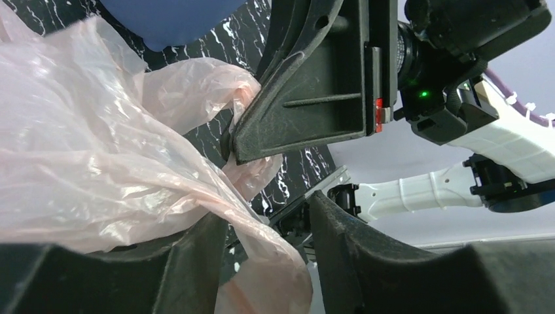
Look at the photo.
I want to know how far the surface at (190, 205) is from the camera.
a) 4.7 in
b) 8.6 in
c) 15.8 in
a)

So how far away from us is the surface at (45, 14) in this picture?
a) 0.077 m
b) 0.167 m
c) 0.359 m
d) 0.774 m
c)

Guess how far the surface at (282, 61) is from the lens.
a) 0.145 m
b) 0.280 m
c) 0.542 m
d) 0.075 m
a)

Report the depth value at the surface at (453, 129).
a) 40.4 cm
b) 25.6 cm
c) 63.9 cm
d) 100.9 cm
b)

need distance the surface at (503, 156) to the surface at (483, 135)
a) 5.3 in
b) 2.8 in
b)

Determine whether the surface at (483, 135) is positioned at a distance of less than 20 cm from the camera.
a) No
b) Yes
a)

